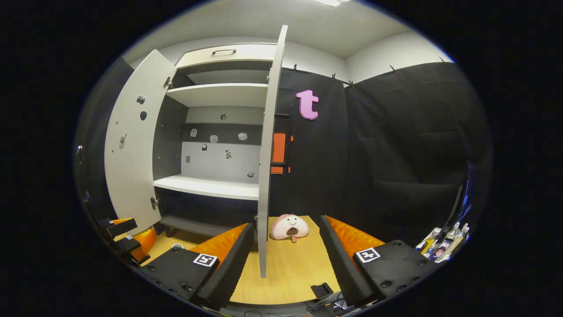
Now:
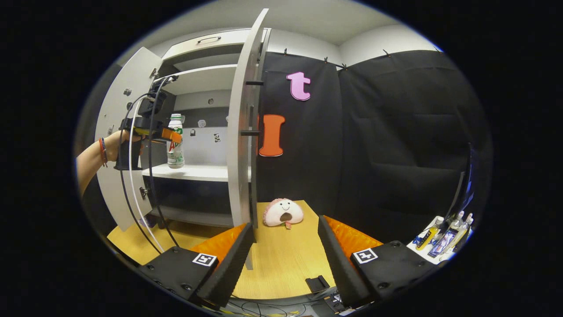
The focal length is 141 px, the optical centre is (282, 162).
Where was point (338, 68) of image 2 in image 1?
[345, 85]
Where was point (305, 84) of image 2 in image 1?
[313, 103]
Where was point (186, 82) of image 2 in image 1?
[199, 96]
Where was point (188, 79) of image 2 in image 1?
[202, 93]
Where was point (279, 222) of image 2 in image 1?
[286, 235]
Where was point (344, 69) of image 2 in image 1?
[351, 86]
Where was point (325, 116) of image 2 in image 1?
[332, 135]
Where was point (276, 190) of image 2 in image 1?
[282, 207]
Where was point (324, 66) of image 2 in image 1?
[332, 83]
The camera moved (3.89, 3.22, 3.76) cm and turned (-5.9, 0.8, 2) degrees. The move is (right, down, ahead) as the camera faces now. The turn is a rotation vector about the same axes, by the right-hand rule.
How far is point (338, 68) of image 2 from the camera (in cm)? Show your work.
Same point in image 1: (345, 85)
Lens distortion: too large to triangulate
Estimated depth ~ 97.9 cm
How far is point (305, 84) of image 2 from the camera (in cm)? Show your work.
Same point in image 1: (313, 103)
Lens distortion: too large to triangulate
Estimated depth ~ 92.8 cm
